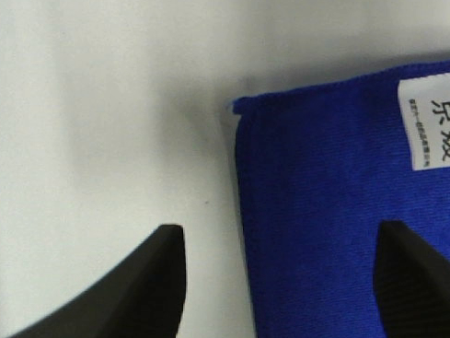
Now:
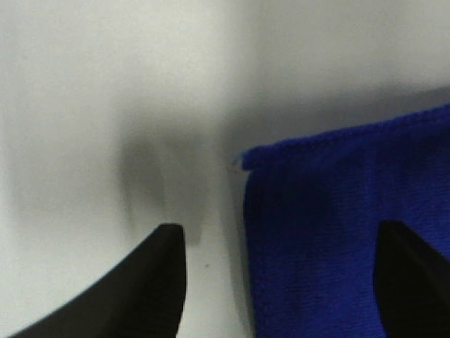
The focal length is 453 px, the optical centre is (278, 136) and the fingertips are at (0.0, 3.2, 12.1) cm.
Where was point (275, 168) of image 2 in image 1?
[259, 115]
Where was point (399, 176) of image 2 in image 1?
[357, 127]
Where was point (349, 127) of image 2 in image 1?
[315, 85]
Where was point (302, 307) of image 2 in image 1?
[282, 234]
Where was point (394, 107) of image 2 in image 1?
[351, 70]
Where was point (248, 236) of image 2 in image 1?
[239, 174]
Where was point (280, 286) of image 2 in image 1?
[264, 217]
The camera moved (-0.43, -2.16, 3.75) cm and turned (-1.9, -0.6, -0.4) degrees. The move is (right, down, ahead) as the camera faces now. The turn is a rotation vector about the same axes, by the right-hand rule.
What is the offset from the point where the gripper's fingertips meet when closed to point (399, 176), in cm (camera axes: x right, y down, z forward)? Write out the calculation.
Match in image 1: (357, 127)
Lens distortion: small
Corrected for the turn = (357, 127) rotated by (1.9, 0.6, 0.4) degrees = (362, 112)
Parallax in y = 112 - 176 = -64 px
Pixels from centre = 112 - 136 = -24 px
Depth = (focal length × move down - pixels from centre × move ahead) / parallax = (453 × (-2.16) - (-24) × 3.75) / (-64) = (-978.48 - (-90)) / (-64) = -888.48 / (-64) = 13.9 cm
Right of the camera = (x - centre x) × depth / focal length = (399 - 278) × 13.9 / 453 = 3.7 cm
Down from the camera = (y - centre y) × depth / focal length = (176 - 136) × 13.9 / 453 = 1.2 cm
From the fingertips = (right, down, depth) - fingertips = (3.7, 1.2, 13.9) - (0.0, 3.2, 12.1) = (3.7, -2.0, 1.8) cm
If I closed now, would that point be between the fingertips? no
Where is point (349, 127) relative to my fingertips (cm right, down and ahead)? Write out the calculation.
Match in image 1: (315, 85)
Lens distortion: small
Corrected for the turn = (315, 85) rotated by (1.9, 0.6, 0.4) degrees = (320, 70)
Parallax in y = 70 - 127 = -57 px
Pixels from centre = 70 - 136 = -66 px
Depth = (focal length × move down - pixels from centre × move ahead) / parallax = (453 × (-2.16) - (-66) × 3.75) / (-57) = (-978.48 - (-247.5)) / (-57) = -730.98 / (-57) = 12.8 cm
Right of the camera = (x - centre x) × depth / focal length = (349 - 278) × 12.8 / 453 = 2.0 cm
Down from the camera = (y - centre y) × depth / focal length = (127 - 136) × 12.8 / 453 = -0.3 cm
From the fingertips = (right, down, depth) - fingertips = (2.0, -0.3, 12.8) - (0.0, 3.2, 12.1) = (2.0, -3.5, 0.7) cm
If I closed now, would that point be between the fingertips? no
